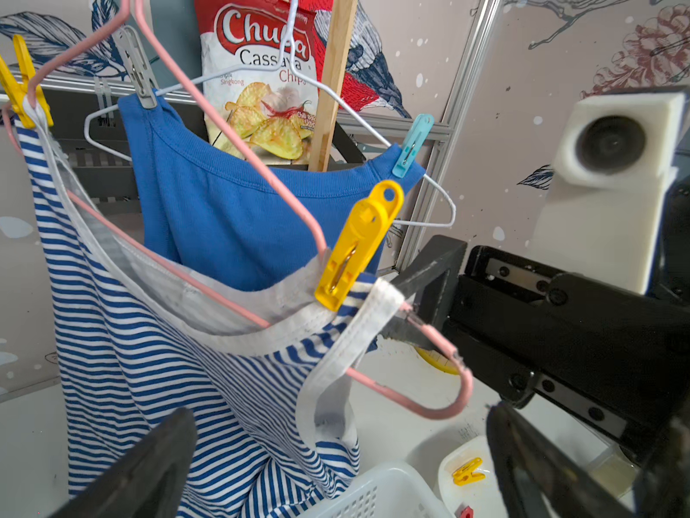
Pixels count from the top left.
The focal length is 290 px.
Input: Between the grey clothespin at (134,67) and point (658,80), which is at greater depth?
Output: Point (658,80), it's more distant.
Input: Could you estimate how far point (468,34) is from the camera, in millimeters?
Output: It's 681 mm away.
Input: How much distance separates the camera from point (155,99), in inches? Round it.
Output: Roughly 10 in from the viewpoint.
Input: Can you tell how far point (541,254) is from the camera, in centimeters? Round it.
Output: Approximately 17 cm.
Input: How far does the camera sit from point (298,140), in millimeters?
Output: The depth is 400 mm.
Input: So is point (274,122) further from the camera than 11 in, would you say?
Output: Yes.
